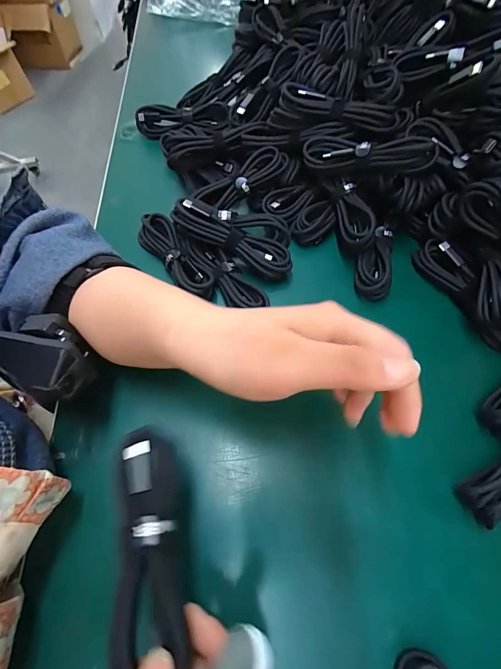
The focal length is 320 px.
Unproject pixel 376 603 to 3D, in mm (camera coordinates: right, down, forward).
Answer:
(90, 191, 226)

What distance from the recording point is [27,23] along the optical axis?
1.785 metres

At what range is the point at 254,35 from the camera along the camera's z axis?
1.346 ft

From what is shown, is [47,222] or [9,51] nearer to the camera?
[47,222]

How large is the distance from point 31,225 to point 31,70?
8.271ft

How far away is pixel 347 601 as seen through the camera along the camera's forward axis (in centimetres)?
23.5

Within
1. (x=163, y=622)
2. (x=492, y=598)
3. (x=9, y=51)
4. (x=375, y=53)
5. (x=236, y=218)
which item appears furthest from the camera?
(x=9, y=51)

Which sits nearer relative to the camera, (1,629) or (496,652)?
(1,629)

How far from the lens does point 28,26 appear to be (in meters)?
1.798

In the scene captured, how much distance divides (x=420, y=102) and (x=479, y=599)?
410 mm

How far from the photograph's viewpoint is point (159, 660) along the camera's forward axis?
125 mm

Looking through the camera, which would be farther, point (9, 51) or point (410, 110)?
point (9, 51)

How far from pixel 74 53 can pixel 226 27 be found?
2222 millimetres

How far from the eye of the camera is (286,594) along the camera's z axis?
9.85 inches

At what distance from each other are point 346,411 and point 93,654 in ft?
0.669

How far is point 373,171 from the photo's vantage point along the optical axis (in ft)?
0.941

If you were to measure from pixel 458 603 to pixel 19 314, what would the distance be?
34.3 centimetres

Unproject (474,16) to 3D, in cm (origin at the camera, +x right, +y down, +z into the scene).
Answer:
(21.3, -30.3, 30.7)

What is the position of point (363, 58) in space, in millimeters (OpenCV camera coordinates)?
(122, -299, 348)

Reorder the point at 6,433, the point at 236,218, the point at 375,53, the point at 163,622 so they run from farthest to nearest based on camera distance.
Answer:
the point at 375,53 > the point at 236,218 > the point at 6,433 > the point at 163,622

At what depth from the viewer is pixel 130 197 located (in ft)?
1.179

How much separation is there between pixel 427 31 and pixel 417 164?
0.600 feet

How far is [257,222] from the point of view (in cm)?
30.1
